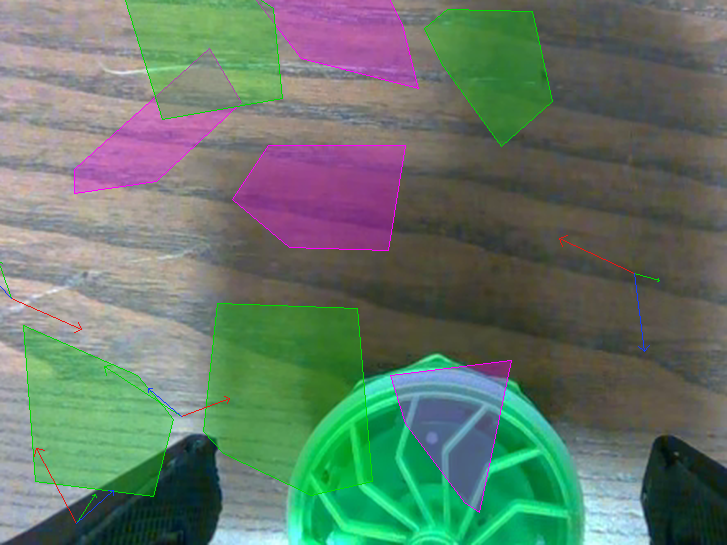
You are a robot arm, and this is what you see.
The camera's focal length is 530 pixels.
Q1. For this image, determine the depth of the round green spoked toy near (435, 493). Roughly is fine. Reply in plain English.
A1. Seen from the camera, the round green spoked toy near (435, 493) lies at a depth of 0.08 metres.

